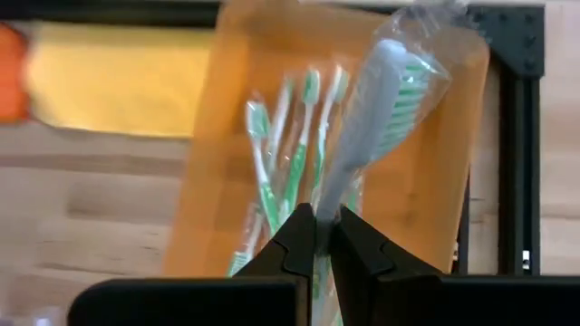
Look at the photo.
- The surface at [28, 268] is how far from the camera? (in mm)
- Estimated at 264 mm.
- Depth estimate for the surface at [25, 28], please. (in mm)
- Its depth is about 277 mm.
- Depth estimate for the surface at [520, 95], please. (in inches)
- It's 9.5 in away.
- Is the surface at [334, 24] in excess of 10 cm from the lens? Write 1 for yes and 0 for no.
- 1
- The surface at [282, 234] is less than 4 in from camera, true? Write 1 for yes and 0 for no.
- 1
